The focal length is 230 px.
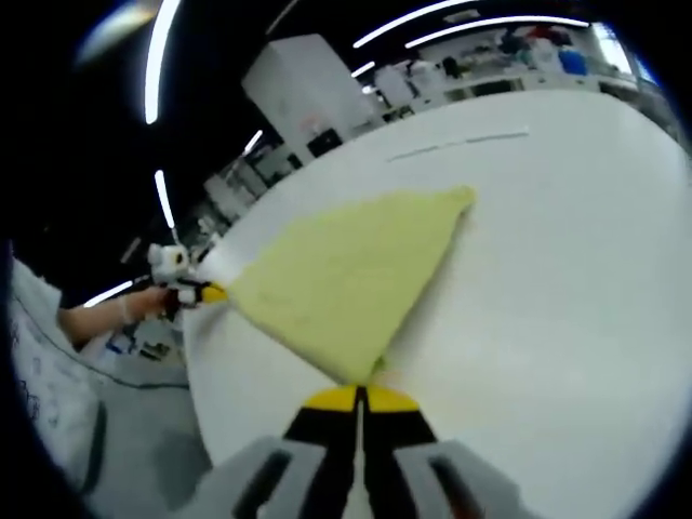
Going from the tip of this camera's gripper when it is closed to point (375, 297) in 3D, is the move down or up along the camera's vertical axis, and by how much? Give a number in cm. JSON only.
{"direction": "up", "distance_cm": 4.2}

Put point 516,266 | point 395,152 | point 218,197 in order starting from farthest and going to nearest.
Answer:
point 218,197, point 395,152, point 516,266

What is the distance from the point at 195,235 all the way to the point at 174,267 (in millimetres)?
5473

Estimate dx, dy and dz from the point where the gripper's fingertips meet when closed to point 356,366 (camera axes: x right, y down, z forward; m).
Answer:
(-0.011, 0.000, 0.012)

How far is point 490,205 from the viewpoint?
0.176m

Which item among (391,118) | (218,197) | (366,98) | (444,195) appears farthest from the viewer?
(218,197)

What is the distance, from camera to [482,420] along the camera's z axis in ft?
0.267

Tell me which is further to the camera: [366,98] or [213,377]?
[366,98]

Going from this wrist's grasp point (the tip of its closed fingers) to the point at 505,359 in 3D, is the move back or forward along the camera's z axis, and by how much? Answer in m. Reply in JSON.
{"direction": "back", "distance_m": 0.033}

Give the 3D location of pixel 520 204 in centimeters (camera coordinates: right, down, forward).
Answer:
(14.5, -6.7, 15.4)

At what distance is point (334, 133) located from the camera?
7.731 feet

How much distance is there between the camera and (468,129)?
34.6 centimetres

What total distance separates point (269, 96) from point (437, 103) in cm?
221.6

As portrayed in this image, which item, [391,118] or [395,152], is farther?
[391,118]

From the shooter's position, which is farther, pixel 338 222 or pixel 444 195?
pixel 338 222

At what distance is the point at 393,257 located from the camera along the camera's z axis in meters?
0.190

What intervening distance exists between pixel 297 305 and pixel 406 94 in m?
2.507

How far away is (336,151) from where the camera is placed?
1059 mm

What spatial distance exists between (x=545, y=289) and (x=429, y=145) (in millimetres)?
388

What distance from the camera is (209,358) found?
0.950 feet

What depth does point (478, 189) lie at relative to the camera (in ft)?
0.660

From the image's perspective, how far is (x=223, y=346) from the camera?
28.3 cm

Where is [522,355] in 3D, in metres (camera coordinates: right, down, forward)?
(0.086, 0.039, 0.090)

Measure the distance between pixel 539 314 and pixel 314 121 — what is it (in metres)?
3.082

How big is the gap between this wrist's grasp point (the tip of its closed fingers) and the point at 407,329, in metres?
0.036

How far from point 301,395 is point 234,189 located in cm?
594.3

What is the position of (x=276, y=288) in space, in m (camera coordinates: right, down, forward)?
(-0.108, 0.011, 0.294)
